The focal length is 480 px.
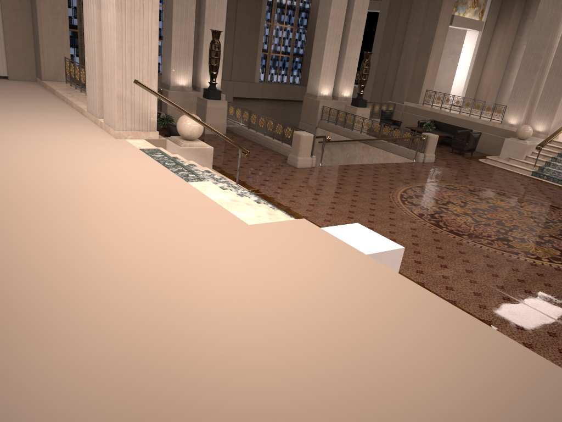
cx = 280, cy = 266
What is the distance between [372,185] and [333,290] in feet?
25.5

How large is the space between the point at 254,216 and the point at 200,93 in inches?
428

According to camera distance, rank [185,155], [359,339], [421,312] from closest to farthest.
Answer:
[359,339], [421,312], [185,155]

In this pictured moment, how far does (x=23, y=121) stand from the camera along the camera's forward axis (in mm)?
8306

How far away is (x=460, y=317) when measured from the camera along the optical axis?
3.98 metres

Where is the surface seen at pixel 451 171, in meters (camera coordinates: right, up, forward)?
(4.96, 2.78, 14.08)

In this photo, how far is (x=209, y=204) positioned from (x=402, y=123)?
1690 centimetres

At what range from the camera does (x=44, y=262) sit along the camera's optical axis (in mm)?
3894

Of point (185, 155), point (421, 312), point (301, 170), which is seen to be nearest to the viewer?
point (421, 312)

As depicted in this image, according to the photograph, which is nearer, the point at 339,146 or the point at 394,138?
the point at 394,138

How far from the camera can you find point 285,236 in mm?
5092

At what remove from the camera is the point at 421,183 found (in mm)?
12266

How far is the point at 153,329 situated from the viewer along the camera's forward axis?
3248 millimetres

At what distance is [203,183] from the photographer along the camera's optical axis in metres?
6.41

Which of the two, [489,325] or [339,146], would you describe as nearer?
[489,325]

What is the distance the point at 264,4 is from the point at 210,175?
18.1 metres

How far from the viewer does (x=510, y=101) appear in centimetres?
1682

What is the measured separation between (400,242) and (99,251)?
538cm

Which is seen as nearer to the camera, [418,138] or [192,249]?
[192,249]

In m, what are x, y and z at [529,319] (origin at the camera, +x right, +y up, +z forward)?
(3.20, -0.68, 6.23)

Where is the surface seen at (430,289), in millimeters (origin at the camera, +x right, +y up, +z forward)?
(2060, -313, 6662)

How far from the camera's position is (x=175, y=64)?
1451 cm

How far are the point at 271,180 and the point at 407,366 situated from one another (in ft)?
25.8
